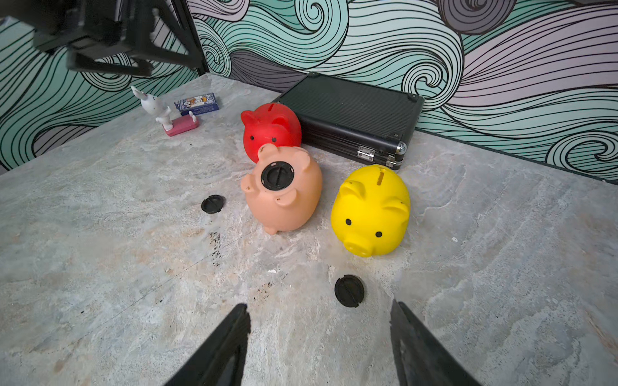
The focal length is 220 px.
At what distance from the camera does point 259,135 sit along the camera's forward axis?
353 mm

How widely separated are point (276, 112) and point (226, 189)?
15.5 cm

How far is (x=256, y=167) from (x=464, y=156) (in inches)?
16.85

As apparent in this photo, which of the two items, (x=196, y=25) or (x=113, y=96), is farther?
(x=196, y=25)

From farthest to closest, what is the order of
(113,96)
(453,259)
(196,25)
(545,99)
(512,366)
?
(196,25)
(113,96)
(545,99)
(453,259)
(512,366)

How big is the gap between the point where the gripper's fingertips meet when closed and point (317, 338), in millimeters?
188

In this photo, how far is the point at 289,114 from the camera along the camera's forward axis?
1.270 ft

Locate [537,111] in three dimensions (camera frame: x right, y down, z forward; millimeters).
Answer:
(437, -145, 423)

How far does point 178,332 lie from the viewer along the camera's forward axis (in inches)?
9.87

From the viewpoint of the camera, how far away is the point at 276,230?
308 millimetres

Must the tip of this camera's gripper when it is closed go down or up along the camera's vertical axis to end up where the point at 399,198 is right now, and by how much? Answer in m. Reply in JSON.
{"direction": "up", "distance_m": 0.041}

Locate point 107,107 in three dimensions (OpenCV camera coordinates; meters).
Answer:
(-0.556, -0.208, 0.581)

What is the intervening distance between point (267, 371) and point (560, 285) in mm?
391

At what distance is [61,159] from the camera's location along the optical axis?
1.470ft

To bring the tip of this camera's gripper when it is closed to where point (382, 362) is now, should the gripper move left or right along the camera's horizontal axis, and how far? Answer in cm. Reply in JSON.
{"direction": "right", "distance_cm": 7.4}

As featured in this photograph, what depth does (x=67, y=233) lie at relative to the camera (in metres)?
0.334

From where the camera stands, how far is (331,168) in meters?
0.429

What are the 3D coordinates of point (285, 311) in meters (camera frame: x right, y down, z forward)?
(-0.036, 0.139, 0.266)

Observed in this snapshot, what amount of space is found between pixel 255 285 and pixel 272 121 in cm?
23.5

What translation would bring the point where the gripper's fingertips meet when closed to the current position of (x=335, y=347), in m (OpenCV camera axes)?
(0.023, 0.114, 0.149)

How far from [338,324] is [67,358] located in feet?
0.977

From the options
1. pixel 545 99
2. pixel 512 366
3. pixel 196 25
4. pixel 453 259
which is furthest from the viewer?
pixel 196 25

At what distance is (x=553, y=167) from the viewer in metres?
0.464

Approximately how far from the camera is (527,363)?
0.239 meters

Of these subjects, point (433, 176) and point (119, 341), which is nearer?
point (119, 341)

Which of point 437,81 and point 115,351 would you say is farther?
point 437,81

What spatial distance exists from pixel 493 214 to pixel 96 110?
921 millimetres
